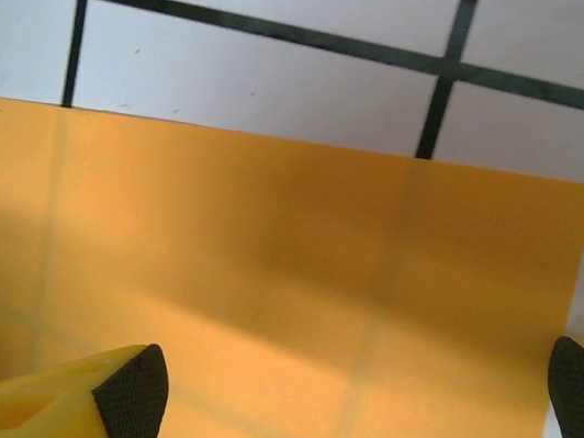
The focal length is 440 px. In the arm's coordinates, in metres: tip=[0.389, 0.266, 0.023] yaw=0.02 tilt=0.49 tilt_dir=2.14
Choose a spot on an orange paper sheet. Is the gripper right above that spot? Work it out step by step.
Orange paper sheet: at (348, 305)
Going straight down, the gripper lands at: (368, 346)
Offset right in the picture: about -0.005 m
Offset up in the picture: about 0.010 m
Picture right, in the arm's axes = (cos(yaw), sin(yaw)) = (cos(0.02), sin(0.02)) = (1.000, 0.020)
Picture up, in the arm's axes = (-sin(yaw), cos(yaw)) = (-0.020, 1.000)
Move = offset right * picture right + offset up * picture up = -0.005 * (1.000, 0.020) + 0.010 * (-0.020, 1.000) = (-0.005, 0.010) m
New position = tip + move = (0.389, 0.266) + (-0.005, 0.010) = (0.384, 0.276) m
Length of the move = sqrt((-0.005)^2 + 0.010^2) = 0.011 m
Lined up (within 0.02 m)? 0.011 < 0.02, so yes
